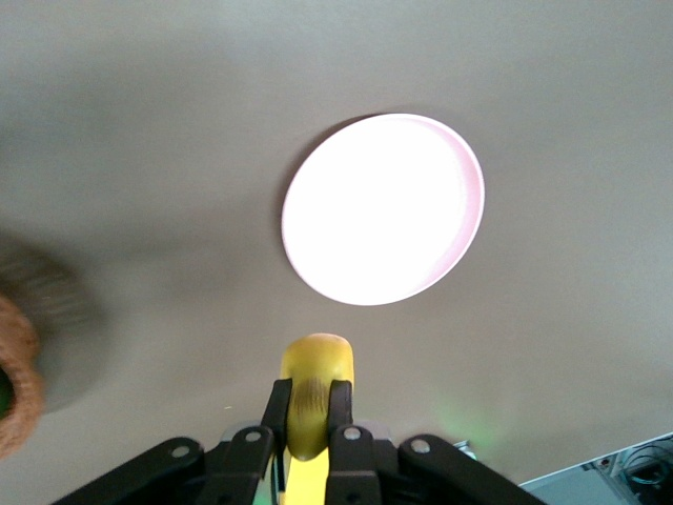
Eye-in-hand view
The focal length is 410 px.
The Euclidean distance from pixel (200, 302) to the banana located at (312, 392) measures 30.4 centimeters.
The estimated depth of pixel (258, 225) from the camera is 38.5 centimeters.
The estimated depth of the pink plate located at (383, 208) from the camera is 39.8 centimeters.
The distance from the camera to the banana located at (312, 392) comes out to 14.0 centimeters.
Pixel (200, 302) has a depth from the camera of 41.3 centimeters.
Comparing pixel (48, 365) and pixel (101, 54), the smaller distance from the camera belongs to pixel (101, 54).
Pixel (354, 284) lies at roughly 42.8 centimeters from the camera.
Looking through the camera, pixel (229, 181) is about 35.8 centimeters away.
